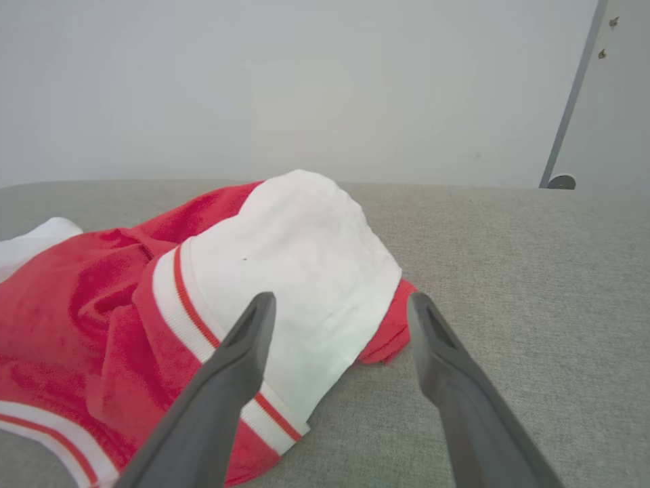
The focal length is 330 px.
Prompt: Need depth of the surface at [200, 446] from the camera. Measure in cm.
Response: 6.3 centimetres

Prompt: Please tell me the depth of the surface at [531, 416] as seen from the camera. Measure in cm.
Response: 15.6 centimetres

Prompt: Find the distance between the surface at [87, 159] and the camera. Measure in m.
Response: 0.663 metres

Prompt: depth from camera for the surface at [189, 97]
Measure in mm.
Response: 538 millimetres

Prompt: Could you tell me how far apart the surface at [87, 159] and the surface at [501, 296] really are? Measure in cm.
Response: 75.7 centimetres

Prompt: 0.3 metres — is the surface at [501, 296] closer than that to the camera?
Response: Yes

